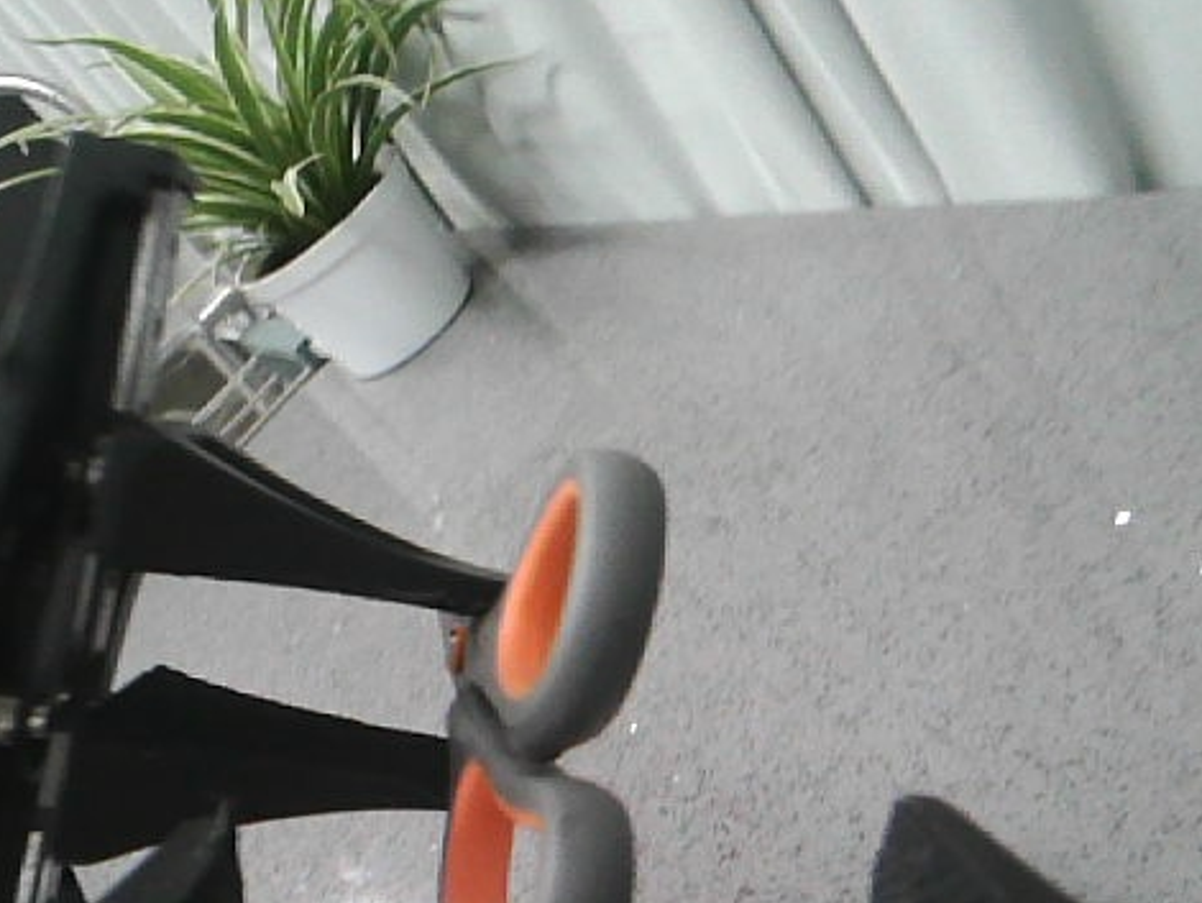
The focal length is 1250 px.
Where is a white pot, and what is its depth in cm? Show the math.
Location: (382, 285)
Edges: (307, 337), (444, 226)
Apparent span = √((444 − 307)² + (337 − 226)²) = 176 px
Physical span ≈ 15.3 cm
Distance = focal length × physical span ÷ apparent span = 1250 × 15.3 ÷ 176 = 108.7 cm
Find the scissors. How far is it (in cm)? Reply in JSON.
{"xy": [546, 663], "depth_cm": 15.7}
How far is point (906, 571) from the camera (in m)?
0.537
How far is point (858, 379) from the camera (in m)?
0.662
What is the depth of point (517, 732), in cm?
16.4
